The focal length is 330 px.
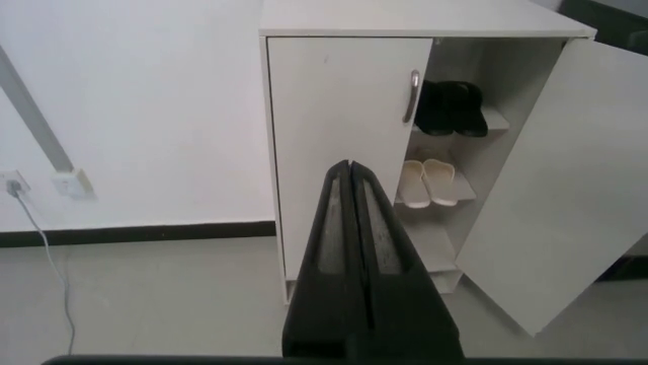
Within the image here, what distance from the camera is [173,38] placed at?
707mm

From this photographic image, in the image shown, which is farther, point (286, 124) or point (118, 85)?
point (118, 85)

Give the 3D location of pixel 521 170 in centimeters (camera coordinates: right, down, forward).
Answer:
(40.3, -3.2, 66.3)

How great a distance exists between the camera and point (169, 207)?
1020 mm

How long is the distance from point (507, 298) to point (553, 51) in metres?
0.560

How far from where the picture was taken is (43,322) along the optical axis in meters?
0.916

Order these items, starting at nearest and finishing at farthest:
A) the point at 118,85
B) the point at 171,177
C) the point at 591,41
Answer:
the point at 591,41 < the point at 118,85 < the point at 171,177

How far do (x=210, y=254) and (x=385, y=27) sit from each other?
882 millimetres

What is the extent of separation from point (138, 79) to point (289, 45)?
48.5cm

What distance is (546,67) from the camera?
1.903ft

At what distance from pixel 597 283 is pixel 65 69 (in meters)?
1.619

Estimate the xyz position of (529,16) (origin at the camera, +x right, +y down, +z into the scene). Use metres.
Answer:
(0.344, -0.282, 0.543)

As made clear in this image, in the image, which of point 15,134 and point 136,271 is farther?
point 136,271

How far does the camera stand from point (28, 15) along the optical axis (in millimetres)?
659

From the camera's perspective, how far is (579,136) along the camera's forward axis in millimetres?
555

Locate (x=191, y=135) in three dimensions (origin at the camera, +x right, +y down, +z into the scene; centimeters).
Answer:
(-34.1, -13.4, 86.3)

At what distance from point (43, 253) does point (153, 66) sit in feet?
2.548

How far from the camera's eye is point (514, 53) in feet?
2.178

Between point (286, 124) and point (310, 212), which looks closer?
point (286, 124)

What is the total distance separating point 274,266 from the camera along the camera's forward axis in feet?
3.480

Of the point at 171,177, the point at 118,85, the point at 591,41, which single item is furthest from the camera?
the point at 171,177

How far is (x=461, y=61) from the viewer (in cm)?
80.5

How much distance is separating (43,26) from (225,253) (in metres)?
0.727
